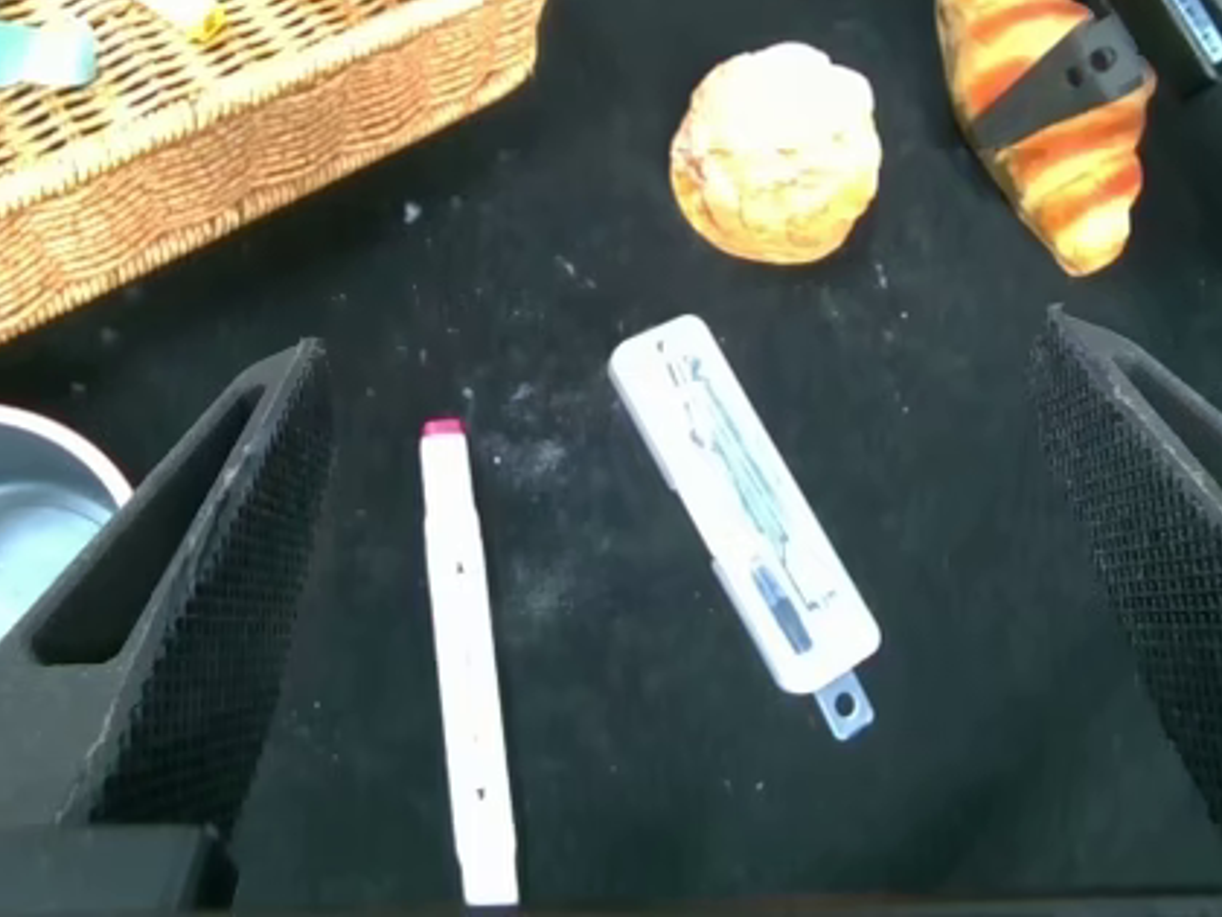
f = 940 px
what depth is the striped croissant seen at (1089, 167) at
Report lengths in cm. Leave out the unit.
36.8
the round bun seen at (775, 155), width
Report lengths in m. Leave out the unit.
0.073
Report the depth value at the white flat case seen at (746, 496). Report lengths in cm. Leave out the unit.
30.5
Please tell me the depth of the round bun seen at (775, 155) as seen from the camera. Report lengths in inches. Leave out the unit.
12.3
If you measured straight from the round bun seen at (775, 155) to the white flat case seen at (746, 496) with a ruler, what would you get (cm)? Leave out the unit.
11.3
